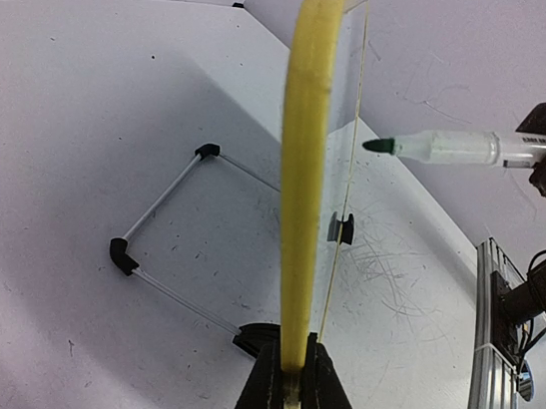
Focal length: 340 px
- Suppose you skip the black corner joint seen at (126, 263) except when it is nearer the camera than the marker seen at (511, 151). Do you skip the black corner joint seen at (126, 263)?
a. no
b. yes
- b
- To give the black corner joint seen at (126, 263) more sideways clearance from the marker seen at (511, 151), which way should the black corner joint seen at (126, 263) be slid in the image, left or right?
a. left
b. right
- a
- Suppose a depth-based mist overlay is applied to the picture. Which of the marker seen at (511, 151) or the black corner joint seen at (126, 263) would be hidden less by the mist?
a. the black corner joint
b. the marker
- b
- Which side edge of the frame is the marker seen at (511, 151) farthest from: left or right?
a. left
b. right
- a
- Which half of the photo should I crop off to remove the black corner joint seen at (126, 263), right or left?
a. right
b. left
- b
